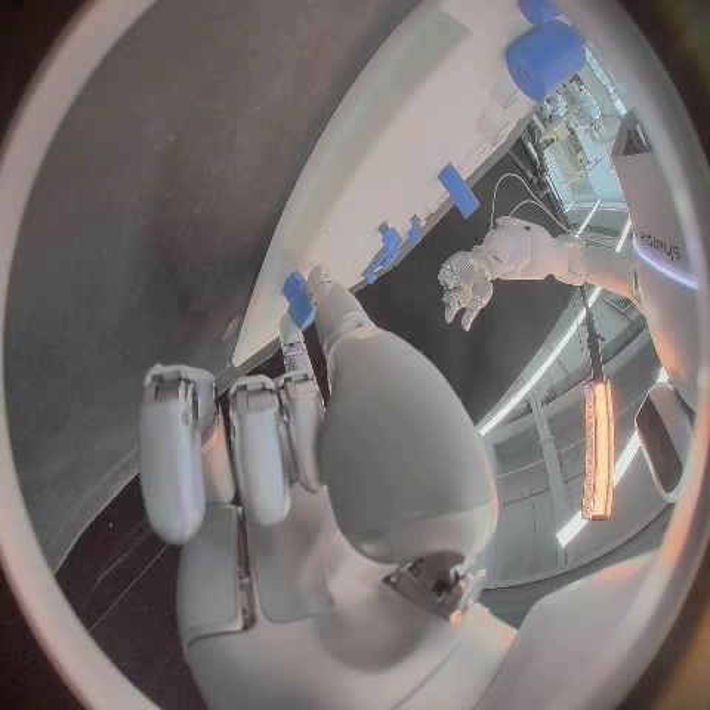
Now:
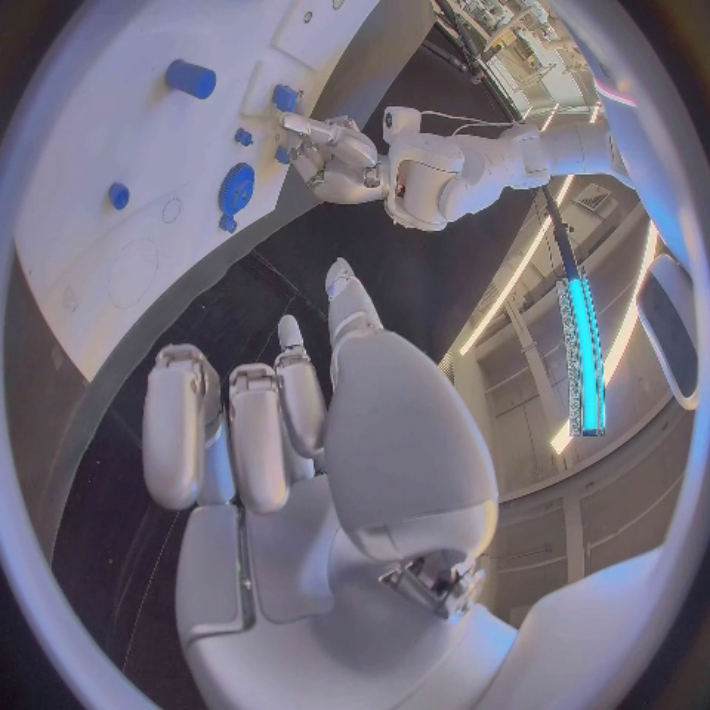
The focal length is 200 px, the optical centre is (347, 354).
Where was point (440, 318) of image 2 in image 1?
[471, 398]
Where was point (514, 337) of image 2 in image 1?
[532, 428]
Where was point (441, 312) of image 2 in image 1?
[473, 392]
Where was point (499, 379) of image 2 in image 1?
[512, 467]
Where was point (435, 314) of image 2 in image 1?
[467, 392]
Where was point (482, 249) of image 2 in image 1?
[519, 341]
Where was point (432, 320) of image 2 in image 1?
[464, 397]
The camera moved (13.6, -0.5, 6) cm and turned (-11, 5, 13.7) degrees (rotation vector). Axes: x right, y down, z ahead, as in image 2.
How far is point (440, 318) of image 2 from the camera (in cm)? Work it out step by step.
In image 1: (471, 398)
Lens distortion: too large to triangulate
Depth ≈ 120.4 cm
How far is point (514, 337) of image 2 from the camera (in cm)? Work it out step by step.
In image 1: (532, 428)
Lens distortion: too large to triangulate
Depth ≈ 215.3 cm
